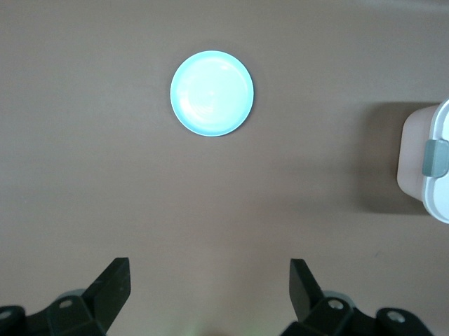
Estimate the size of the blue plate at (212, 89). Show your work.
Actual size: about 18.6 cm
Edge pixels: (212, 50), (212, 136)
Apparent size = 136 - 50 = 86 px
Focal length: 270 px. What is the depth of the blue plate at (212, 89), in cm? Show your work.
Depth = focal length * actual size / apparent size = 270 * 18.6 / 86 = 58.4 cm
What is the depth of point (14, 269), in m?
0.710
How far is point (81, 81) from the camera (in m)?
0.630
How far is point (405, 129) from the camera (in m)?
0.584
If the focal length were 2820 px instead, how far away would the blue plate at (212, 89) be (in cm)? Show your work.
Depth = focal length * actual size / apparent size = 2820 * 18.6 / 86 = 609.9 cm
